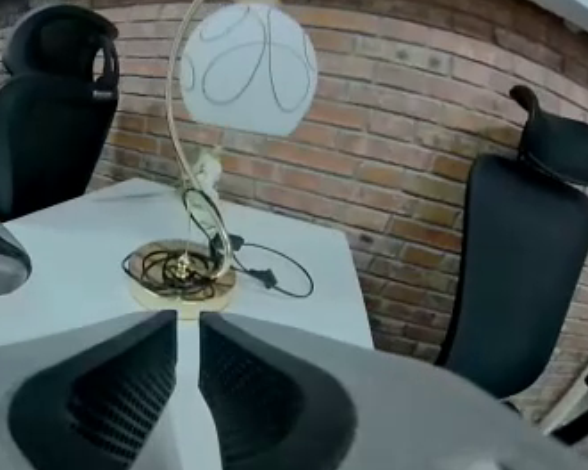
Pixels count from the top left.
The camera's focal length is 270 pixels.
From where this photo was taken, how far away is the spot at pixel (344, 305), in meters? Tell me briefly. It's roughly 0.435 m from the lens.
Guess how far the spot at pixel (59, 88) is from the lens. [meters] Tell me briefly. Around 0.292 m.
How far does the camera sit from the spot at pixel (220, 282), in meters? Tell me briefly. About 0.344 m.
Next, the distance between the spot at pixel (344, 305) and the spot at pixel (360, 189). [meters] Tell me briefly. Just about 0.372 m.
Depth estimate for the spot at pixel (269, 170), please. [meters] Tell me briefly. 0.710 m, roughly.
